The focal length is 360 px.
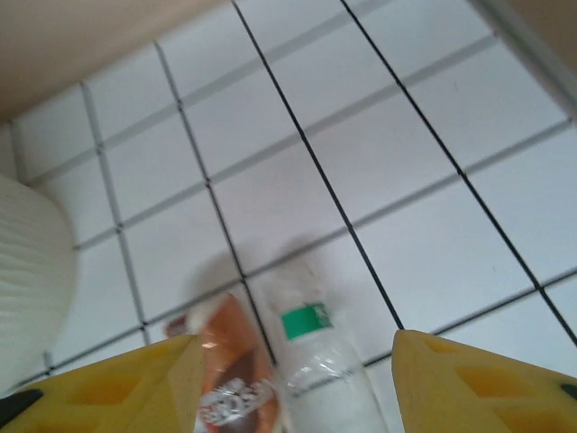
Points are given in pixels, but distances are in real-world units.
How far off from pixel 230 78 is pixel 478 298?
1.006 ft

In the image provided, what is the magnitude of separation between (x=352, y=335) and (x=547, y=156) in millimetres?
206

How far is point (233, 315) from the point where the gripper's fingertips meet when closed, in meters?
0.163

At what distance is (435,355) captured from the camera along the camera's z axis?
0.074 metres

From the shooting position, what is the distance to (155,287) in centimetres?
32.0

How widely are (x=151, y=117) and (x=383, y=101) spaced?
0.238 meters

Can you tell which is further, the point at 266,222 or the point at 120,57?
the point at 120,57

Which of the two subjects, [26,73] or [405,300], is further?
[26,73]

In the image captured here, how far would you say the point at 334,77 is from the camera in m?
0.341

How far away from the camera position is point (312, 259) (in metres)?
0.295

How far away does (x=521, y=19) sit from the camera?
1.047ft

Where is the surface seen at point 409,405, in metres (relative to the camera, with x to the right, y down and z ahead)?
(0.028, 0.043, 0.081)

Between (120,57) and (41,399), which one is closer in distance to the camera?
(41,399)

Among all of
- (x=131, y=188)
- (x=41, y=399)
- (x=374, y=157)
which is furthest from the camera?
(x=131, y=188)

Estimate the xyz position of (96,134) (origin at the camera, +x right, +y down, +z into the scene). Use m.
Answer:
(-0.211, -0.094, 0.389)

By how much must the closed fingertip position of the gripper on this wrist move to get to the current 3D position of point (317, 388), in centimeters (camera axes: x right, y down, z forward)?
(2.0, 9.1, 17.2)

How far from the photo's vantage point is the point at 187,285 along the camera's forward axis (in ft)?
1.029

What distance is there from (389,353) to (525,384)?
212 mm

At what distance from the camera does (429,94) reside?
0.314 m

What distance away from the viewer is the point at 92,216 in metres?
0.359

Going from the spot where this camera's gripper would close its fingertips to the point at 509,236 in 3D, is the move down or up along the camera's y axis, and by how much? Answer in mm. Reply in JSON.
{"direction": "up", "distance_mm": 22}

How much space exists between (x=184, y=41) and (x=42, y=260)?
27.2 cm

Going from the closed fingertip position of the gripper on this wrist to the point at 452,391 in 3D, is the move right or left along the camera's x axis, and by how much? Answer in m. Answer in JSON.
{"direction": "right", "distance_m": 0.026}

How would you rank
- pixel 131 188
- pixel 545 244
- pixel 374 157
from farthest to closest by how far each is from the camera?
pixel 131 188
pixel 374 157
pixel 545 244

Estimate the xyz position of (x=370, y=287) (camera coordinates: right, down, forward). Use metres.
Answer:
(0.064, 0.052, 0.278)

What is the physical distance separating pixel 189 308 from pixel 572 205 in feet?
1.023

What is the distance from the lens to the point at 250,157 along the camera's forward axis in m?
0.337
